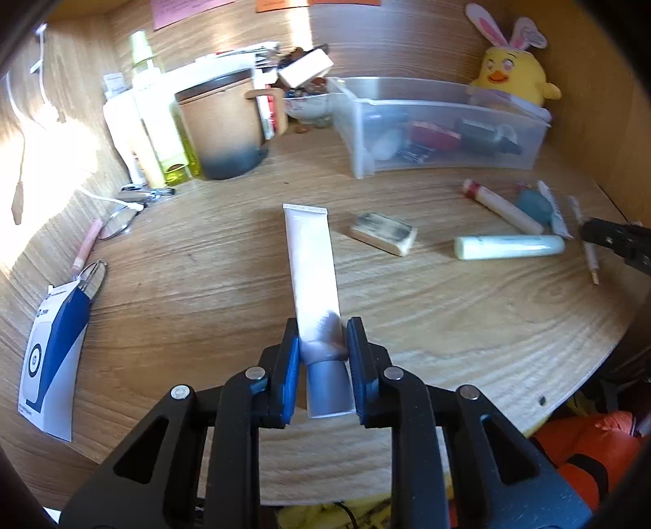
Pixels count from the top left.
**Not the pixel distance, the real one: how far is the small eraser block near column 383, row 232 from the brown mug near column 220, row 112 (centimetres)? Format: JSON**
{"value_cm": 19}

